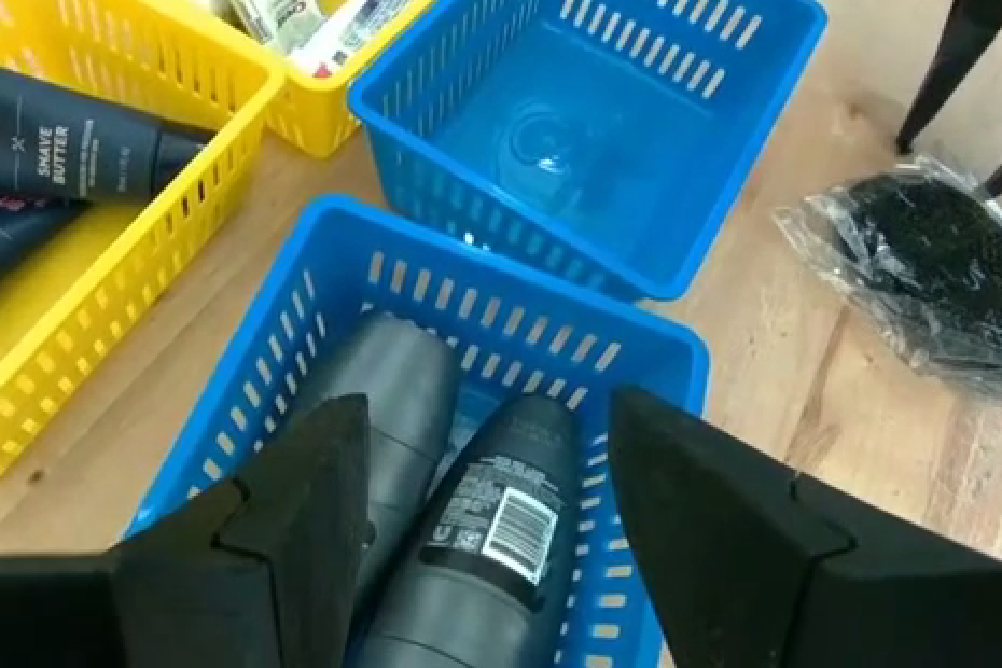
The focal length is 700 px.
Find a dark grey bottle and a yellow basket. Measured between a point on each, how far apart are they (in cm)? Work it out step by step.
Dark grey bottle: pixel (472, 602), depth ≈ 15.8 cm
Yellow basket: pixel (22, 3), depth ≈ 22.9 cm
Offset in the image plane ≈ 21.9 cm
Depth offset = 22.9 − 15.8 = 7.1 cm
Total distance = √(offset in the image plane² + depth offset²) = √(21.9² + 7.1²) = 23.0 cm
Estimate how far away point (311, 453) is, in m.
0.081
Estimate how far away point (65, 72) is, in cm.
24.8
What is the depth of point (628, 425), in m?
0.096
